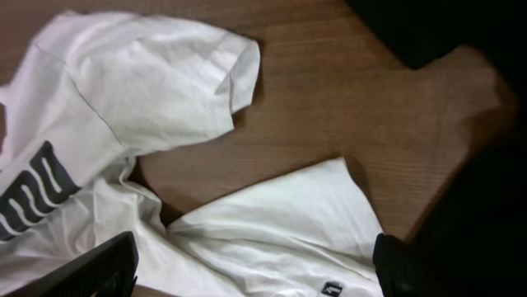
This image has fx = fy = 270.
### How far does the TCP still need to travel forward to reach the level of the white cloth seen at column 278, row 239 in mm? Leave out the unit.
136

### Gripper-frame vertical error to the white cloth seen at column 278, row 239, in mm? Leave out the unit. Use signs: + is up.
-127

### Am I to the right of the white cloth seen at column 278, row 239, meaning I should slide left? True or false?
False.

